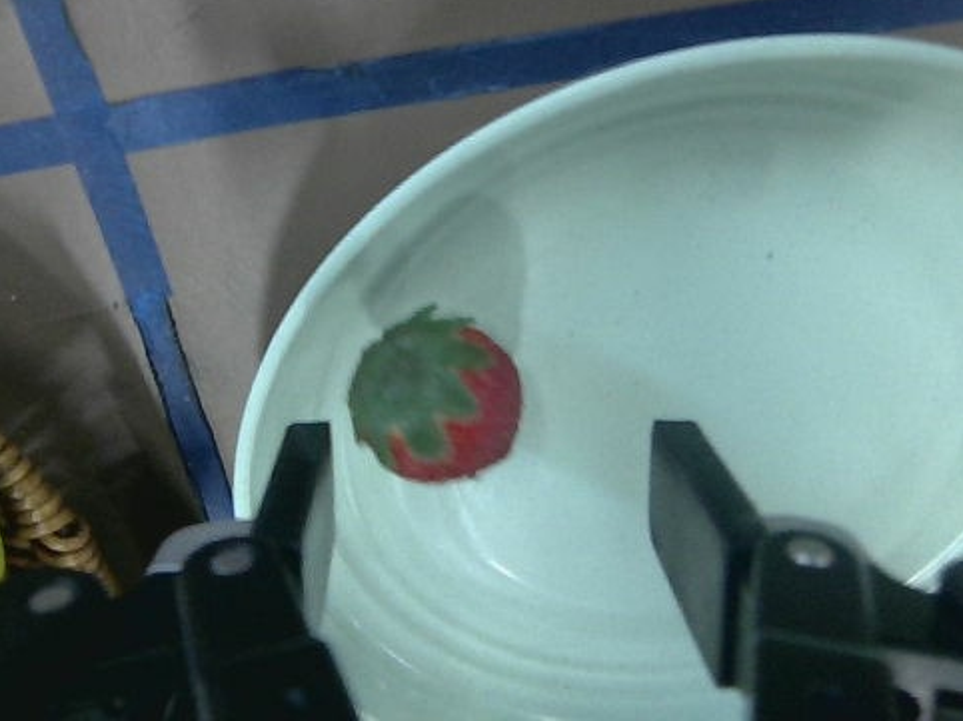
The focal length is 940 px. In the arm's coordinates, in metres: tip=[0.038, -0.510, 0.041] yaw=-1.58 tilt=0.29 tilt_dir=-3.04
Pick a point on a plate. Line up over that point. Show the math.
Plate: at (778, 242)
Where the gripper would land: (489, 417)
Gap right in the image ≈ 0.058 m
Gap up in the image ≈ 0.022 m
Image right, in the arm's axes = (cos(yaw), sin(yaw)) = (cos(-1.58), sin(-1.58)) = (-0.009, -1.000)
Image up, in the arm's axes = (-sin(yaw), cos(yaw)) = (1.000, -0.009)
Move = gap right × image right + gap up × image up = 0.058 × (-0.009, -1.000) + 0.022 × (1.000, -0.009) = (0.021, -0.058) m
Target = tip + move = (0.038, -0.510) + (0.021, -0.058) = (0.059, -0.568) m
Length of the move = √(0.021² + (-0.058)²) = 0.062 m
Already lined up (within 0.02 m)? 0.062 ≥ 0.02, so no
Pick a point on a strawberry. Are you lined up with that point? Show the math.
Strawberry: at (436, 392)
Where the gripper would land: (489, 417)
Gap right in the image ≈ -0.009 m
Gap up in the image ≈ 0.005 m
Image right, in the arm's axes = (cos(yaw), sin(yaw)) = (cos(-1.58), sin(-1.58)) = (-0.009, -1.000)
Image up, in the arm's axes = (-sin(yaw), cos(yaw)) = (1.000, -0.009)
Move = gap right × image right + gap up × image up = -0.009 × (-0.009, -1.000) + 0.005 × (1.000, -0.009) = (0.005, 0.009) m
Target = tip + move = (0.038, -0.510) + (0.005, 0.009) = (0.043, -0.501) m
Length of the move = √(0.005² + 0.009²) = 0.010 m
Lined up (within 0.02 m)? 0.010 < 0.02, so yes
